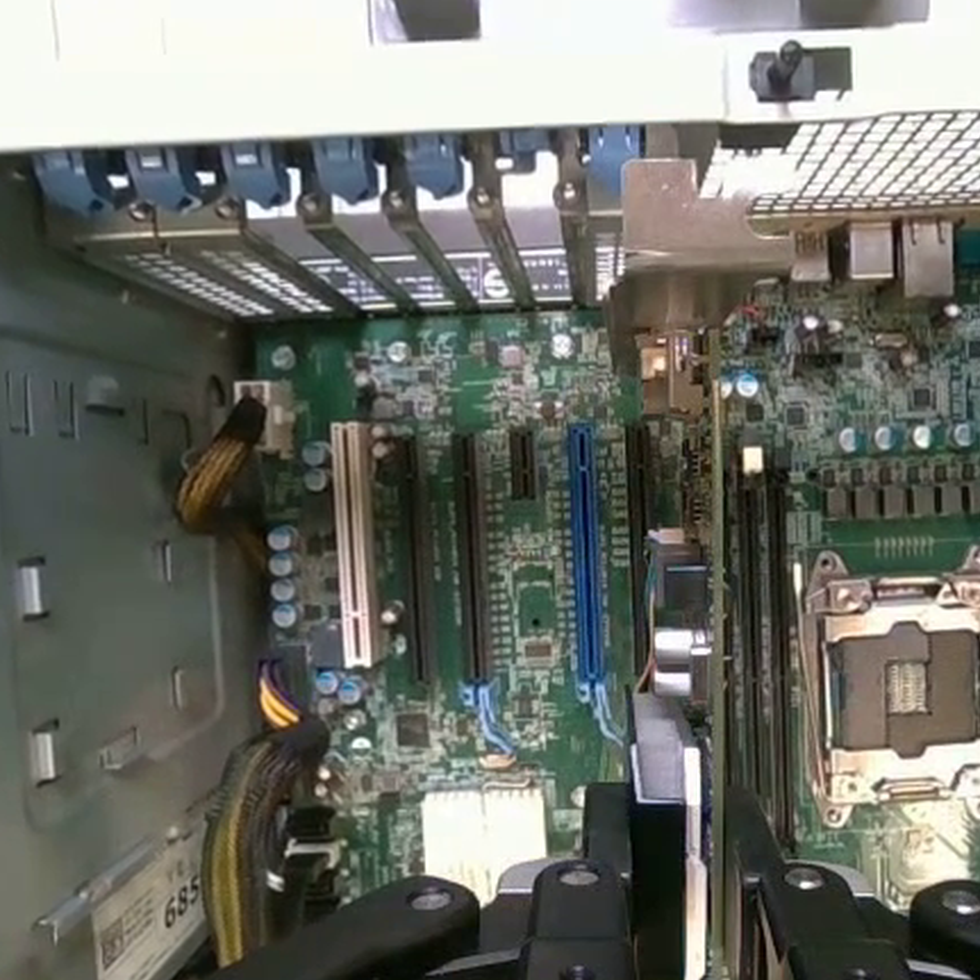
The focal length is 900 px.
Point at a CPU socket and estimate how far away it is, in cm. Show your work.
Location: (908, 653)
Edge pixels: (901, 577), (911, 800)
Size in pixels = sqrt((911 - 901)**2 + (800 - 577)**2) = 223 px
Physical size ~ 8.2 cm
Depth = focal length * physical size / size in pixels = 900 * 8.2 / 223 = 33.1 cm
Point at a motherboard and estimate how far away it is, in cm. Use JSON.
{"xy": [487, 492], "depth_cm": 32.2}
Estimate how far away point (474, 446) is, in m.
0.320
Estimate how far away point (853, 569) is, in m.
0.326
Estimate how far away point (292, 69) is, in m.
0.170
